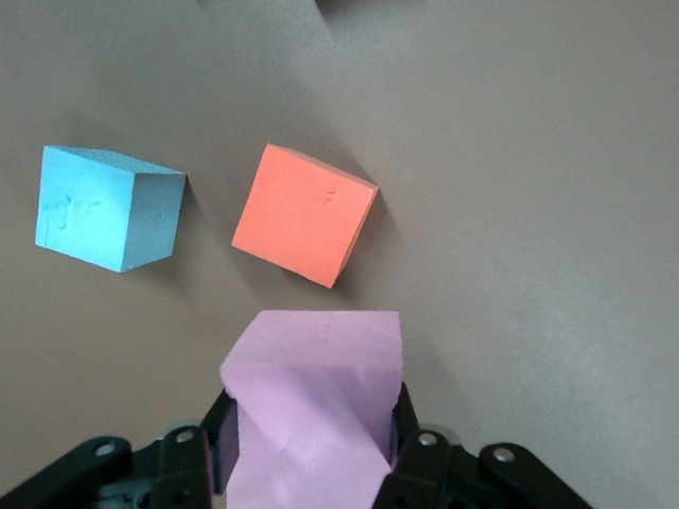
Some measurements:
**Going sideways from the left border of the picture to the pink block at x=315, y=408, would the path cross the light blue block at x=106, y=210's horizontal position?**
yes

**If the picture were gradually cropped from its left side, which of the pink block at x=315, y=408 or the light blue block at x=106, y=210 would survive longer?**
the pink block

**Towing the orange block at x=305, y=216 and the pink block at x=315, y=408 away from the lens together, is the pink block at x=315, y=408 the trailing one?**
yes

**In a Cartesian frame with y pointing up over the image, would subtracting the y of the pink block at x=315, y=408 from the y of the light blue block at x=106, y=210 give a negative or positive number?**
positive

